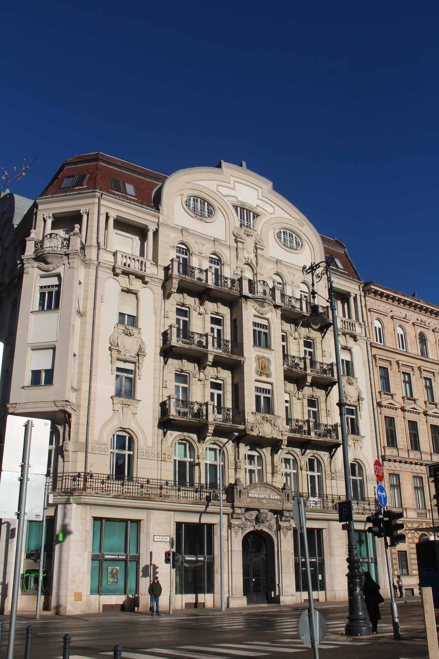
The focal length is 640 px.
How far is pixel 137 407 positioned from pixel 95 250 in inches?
354

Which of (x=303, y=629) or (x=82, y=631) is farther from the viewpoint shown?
(x=82, y=631)

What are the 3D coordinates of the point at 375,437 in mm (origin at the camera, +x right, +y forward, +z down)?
(10548, 43000, 7272)

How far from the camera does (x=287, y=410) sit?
39.9 m

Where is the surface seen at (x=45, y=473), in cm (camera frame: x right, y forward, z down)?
(-252, 922, 208)

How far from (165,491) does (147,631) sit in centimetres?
1306

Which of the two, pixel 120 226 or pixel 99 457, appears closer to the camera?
pixel 99 457

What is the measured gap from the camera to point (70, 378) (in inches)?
1238

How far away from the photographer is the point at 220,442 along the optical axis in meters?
36.1

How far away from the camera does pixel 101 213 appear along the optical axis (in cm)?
3612

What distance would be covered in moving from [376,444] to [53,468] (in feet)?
72.2

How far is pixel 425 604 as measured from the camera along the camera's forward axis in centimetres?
1044

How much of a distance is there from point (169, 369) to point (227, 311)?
245 inches

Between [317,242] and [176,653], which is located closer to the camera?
[176,653]

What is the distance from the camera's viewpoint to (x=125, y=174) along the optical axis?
40.5m

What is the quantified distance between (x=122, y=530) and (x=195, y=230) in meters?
18.6

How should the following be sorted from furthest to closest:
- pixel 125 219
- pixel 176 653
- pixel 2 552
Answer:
pixel 125 219, pixel 2 552, pixel 176 653

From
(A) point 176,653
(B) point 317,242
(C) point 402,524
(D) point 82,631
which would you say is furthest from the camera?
(B) point 317,242

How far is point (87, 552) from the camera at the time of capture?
95.2ft

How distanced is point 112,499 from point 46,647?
14.8 meters

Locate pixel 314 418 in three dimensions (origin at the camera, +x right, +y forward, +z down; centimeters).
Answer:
(617, 4128, 575)

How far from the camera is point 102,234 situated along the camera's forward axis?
35.9 metres

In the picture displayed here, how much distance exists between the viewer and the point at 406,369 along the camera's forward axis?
47.6 m
